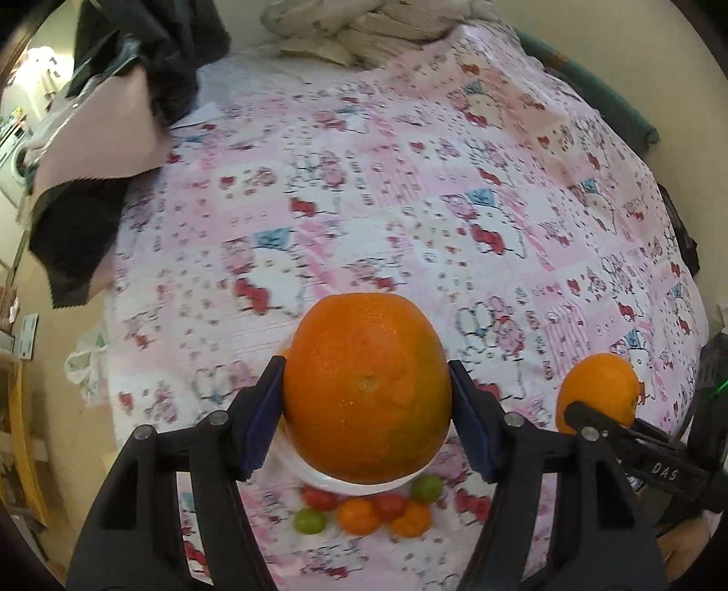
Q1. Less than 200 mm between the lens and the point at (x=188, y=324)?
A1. no

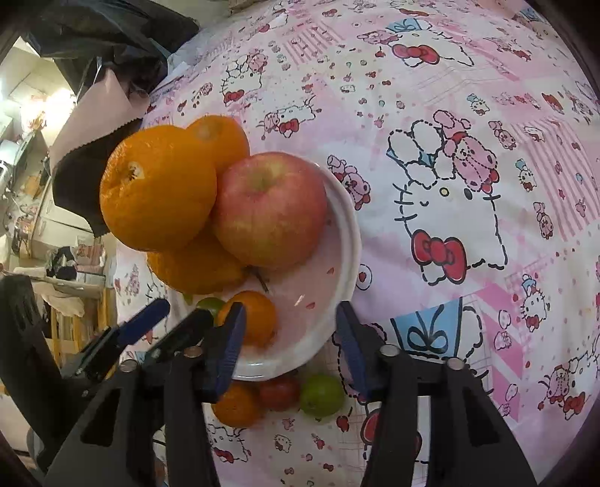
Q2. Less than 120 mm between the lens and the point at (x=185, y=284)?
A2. no

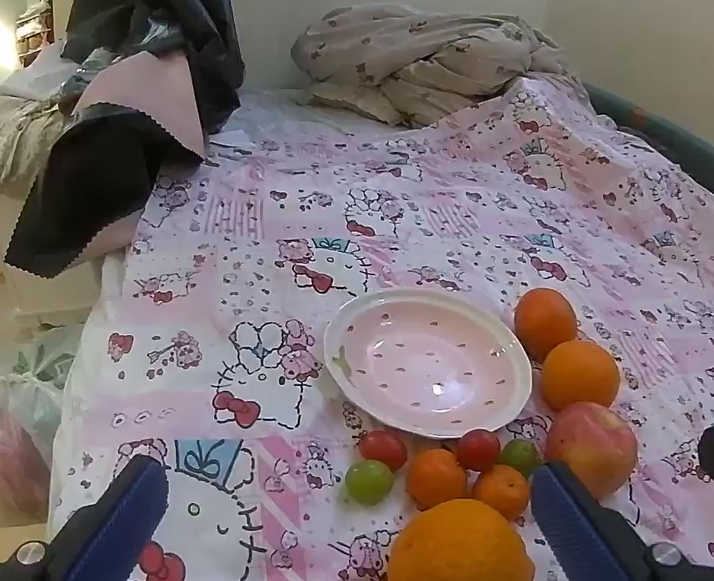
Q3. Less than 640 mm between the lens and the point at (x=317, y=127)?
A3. no

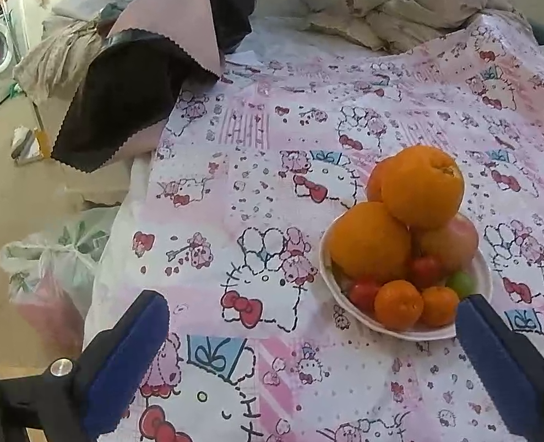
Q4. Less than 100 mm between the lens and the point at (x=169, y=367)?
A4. no

